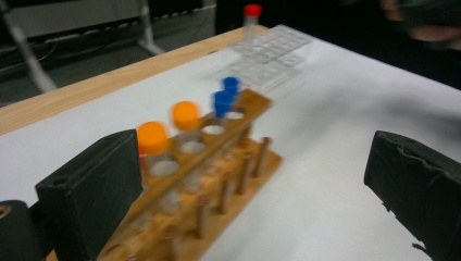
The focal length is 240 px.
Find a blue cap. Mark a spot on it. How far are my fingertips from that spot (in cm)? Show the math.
Where the fingertips would meet: at (250, 146), depth ≈ 11.4 cm
Blue cap: at (223, 97), depth ≈ 19.2 cm
Ahead = object depth − fingertip depth = 19.2 − 11.4 = 7.8 cm
Right of the fingertips ≈ -1.5 cm
Down from the fingertips ≈ -3.5 cm
Distance = √(ahead² + right² + down²) = √(7.8² + (-1.5)² + (-3.5)²) = 8.7 cm
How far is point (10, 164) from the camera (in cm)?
26.7
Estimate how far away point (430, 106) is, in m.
0.432
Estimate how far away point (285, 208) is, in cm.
25.8
